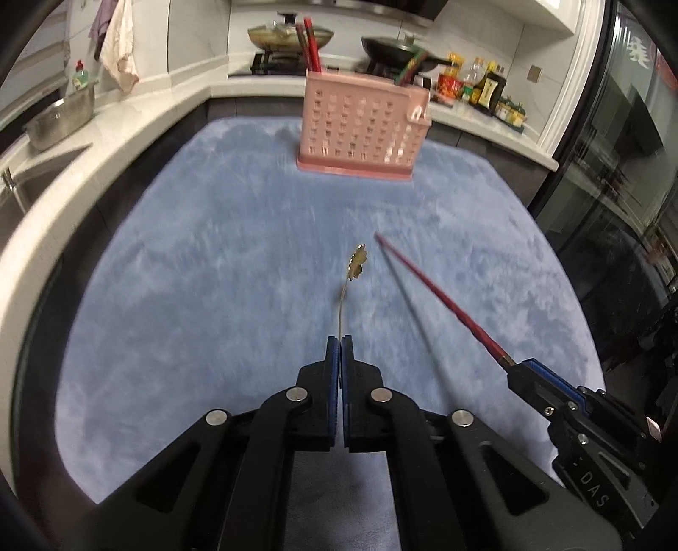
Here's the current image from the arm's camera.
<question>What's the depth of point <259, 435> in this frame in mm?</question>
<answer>61 millimeters.</answer>
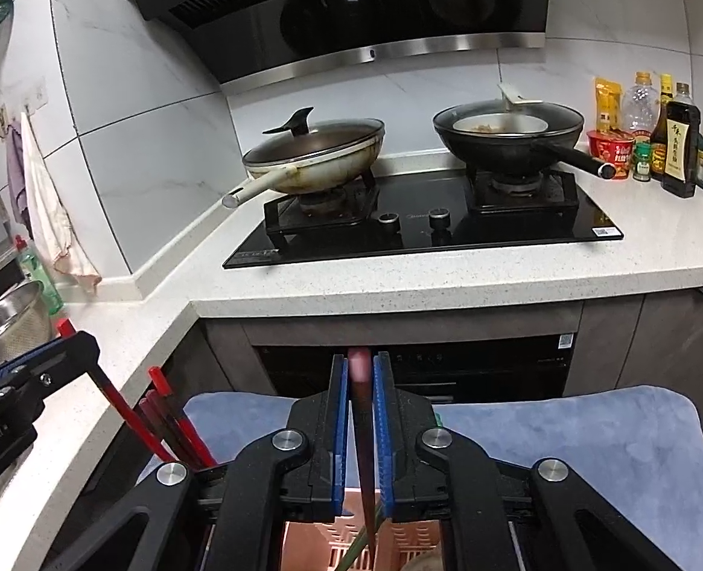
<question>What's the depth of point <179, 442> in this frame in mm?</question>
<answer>222 millimeters.</answer>
